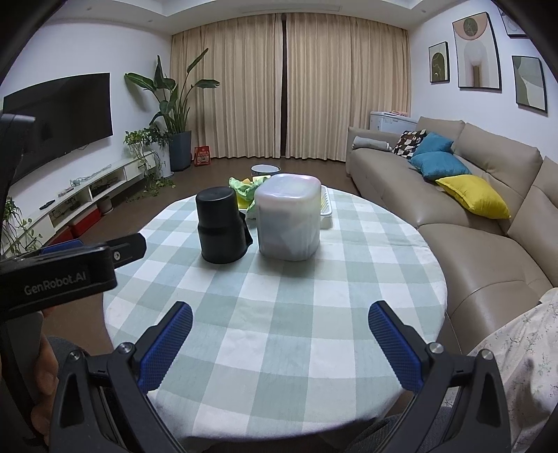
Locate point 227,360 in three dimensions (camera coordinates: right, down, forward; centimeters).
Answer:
(-6.0, 13.6, 21.4)

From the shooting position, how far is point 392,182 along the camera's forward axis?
3.451ft

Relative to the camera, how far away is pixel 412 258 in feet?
1.202

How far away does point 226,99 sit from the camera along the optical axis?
2.508 metres

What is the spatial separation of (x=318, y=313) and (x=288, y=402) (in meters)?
0.127

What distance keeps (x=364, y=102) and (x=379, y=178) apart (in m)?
1.960

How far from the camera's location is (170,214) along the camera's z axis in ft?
1.706

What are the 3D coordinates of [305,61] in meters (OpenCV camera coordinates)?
(0.350, -2.426, 2.101)

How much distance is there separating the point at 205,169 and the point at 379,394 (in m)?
2.830

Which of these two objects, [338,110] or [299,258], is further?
[338,110]

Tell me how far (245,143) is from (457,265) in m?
3.023

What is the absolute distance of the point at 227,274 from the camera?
33.7cm

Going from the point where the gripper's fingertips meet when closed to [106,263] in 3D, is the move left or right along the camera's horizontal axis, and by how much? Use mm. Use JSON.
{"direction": "left", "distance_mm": 75}

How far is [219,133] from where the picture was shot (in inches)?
111.02

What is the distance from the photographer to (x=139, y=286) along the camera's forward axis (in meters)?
0.302

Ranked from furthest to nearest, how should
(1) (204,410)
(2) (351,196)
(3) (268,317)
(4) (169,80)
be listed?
(4) (169,80)
(2) (351,196)
(3) (268,317)
(1) (204,410)

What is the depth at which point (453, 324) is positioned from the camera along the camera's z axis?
16.39 inches

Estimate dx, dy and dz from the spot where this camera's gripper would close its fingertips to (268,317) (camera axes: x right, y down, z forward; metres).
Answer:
(-0.016, 0.062, 0.139)

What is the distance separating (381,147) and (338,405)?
2206mm

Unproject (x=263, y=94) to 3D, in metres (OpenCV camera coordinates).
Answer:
(-0.227, -2.041, 2.435)

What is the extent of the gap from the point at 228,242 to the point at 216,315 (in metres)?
0.126

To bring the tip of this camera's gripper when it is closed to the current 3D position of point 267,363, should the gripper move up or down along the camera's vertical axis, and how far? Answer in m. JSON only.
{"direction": "down", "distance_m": 0.100}

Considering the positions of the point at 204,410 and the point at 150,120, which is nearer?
the point at 204,410

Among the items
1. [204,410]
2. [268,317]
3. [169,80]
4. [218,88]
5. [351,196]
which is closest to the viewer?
[204,410]

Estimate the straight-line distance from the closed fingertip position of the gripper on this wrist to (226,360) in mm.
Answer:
145

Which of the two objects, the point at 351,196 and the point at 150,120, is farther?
the point at 150,120

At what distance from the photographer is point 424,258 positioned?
0.362 meters
